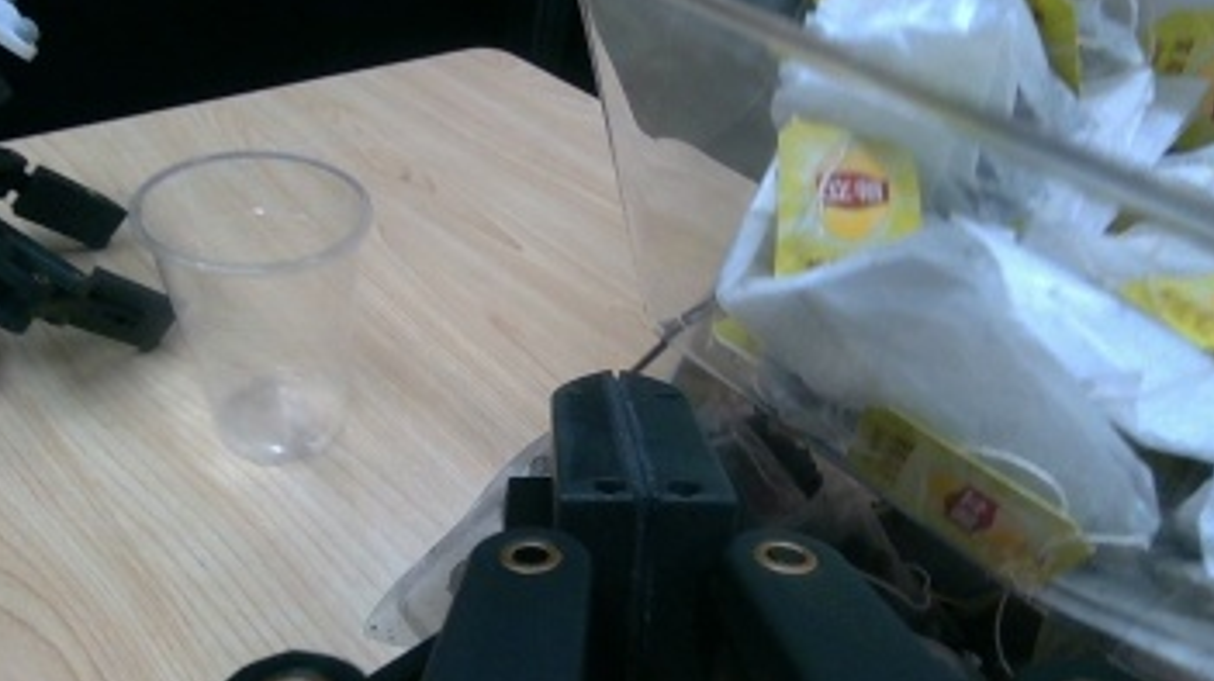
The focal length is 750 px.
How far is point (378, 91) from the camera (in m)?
0.522
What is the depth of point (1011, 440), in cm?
9.3
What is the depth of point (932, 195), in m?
0.110
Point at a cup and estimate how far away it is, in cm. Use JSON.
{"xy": [254, 292], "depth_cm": 21.7}
